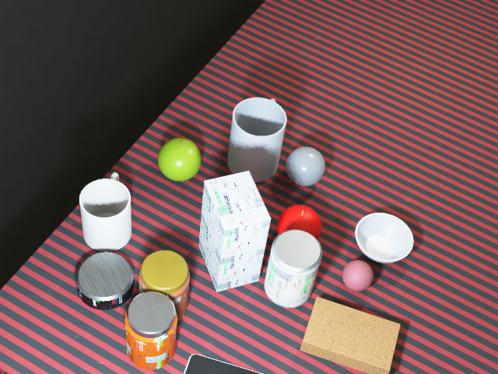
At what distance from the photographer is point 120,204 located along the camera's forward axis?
4.231 ft

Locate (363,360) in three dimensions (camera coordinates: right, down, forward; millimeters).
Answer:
(164, 248, 1168)

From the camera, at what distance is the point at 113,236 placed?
1.246 meters

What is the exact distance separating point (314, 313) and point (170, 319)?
0.767 feet

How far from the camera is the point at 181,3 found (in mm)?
1877

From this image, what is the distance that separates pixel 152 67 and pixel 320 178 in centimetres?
67.1

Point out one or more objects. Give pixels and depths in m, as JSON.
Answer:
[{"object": "can", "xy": [292, 268], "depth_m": 1.159}]

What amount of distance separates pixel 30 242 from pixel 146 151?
476 millimetres

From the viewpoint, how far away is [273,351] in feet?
3.926

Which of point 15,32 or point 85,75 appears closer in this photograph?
point 15,32

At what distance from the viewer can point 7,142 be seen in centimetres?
147.8

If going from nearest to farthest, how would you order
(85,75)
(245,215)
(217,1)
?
(245,215) < (85,75) < (217,1)

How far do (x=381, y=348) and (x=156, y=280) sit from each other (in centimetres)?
34.1

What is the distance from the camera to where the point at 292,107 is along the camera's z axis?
150.9 cm

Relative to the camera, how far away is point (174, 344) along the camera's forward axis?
1.144 metres

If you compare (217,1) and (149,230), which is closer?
(149,230)

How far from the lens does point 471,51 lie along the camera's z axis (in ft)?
5.427

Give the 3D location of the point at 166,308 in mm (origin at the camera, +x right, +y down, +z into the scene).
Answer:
(-112, 163, 1101)
